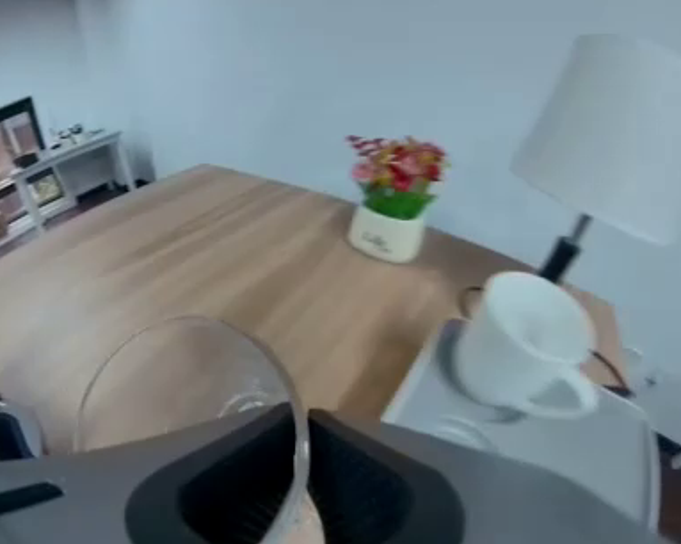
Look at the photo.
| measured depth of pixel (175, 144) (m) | 1.65 |
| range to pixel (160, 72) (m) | 1.36 |
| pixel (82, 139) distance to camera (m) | 1.56 |
